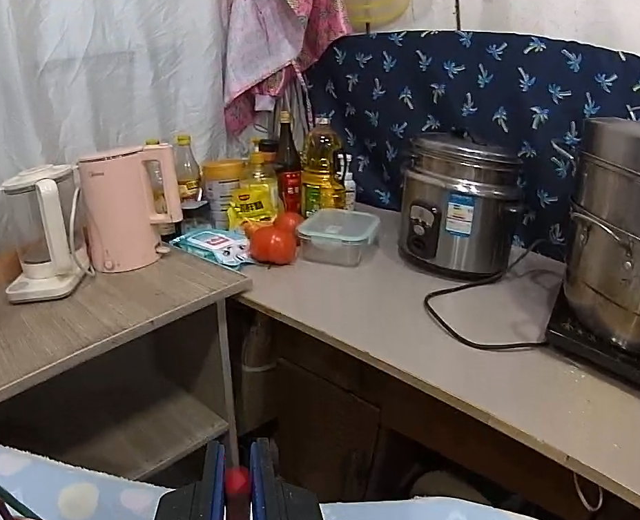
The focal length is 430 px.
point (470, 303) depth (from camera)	72.9cm
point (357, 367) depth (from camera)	76.8cm
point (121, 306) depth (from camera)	62.2cm
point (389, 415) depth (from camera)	70.0cm
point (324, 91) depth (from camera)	123.1cm
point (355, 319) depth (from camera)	66.1cm
